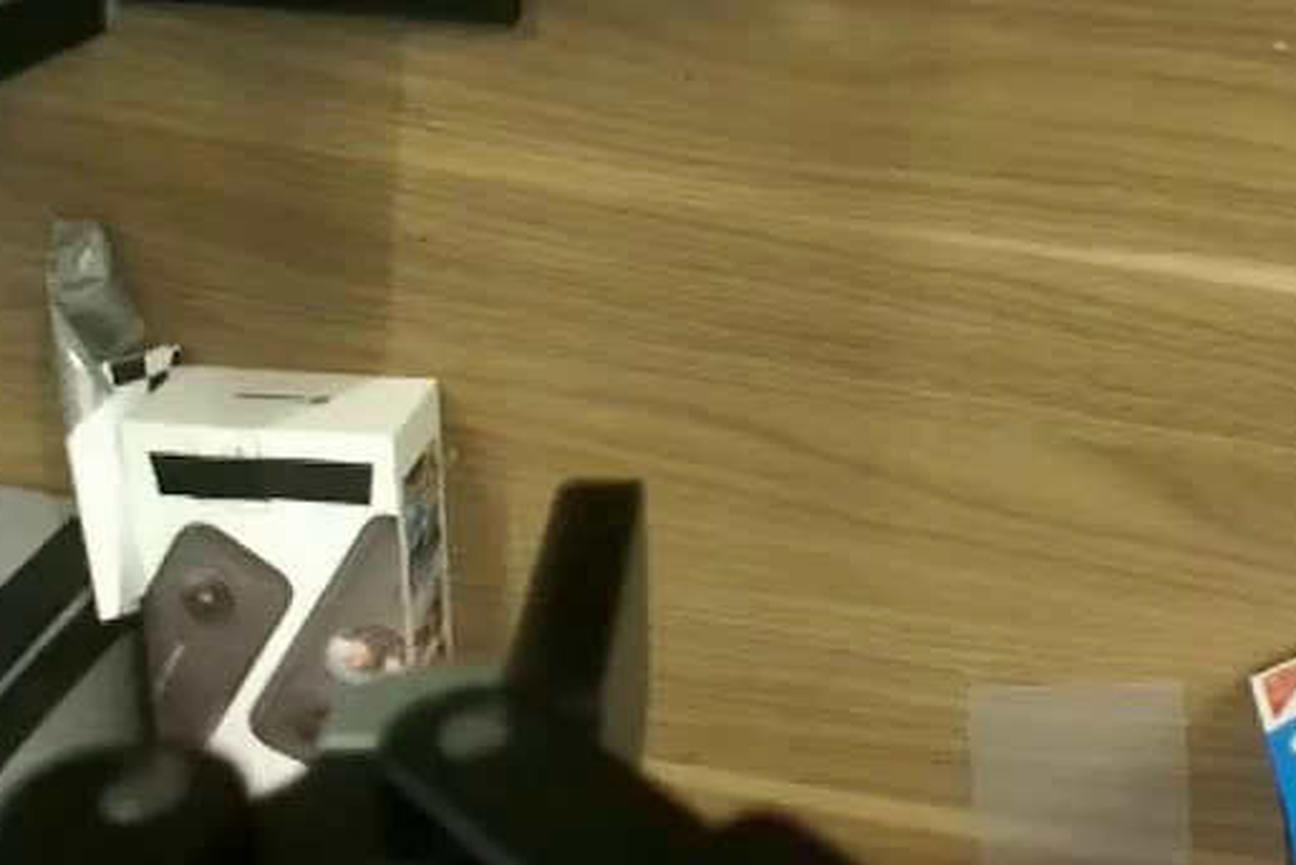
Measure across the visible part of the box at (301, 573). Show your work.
True span ≈ 14.3 cm
Endpoints: (97, 585), (447, 565)
Apparent span = √((447 - 97)² + (585 - 565)²) = 351 px
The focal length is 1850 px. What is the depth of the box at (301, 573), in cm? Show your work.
Depth = focal length × true span / apparent span = 1850 × 14.3 / 351 = 75.4 cm
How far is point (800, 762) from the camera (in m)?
0.817
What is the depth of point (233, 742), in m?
0.789
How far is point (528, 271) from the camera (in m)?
0.751
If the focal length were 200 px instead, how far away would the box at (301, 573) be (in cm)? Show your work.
Depth = focal length × true span / apparent span = 200 × 14.3 / 351 = 8.1 cm
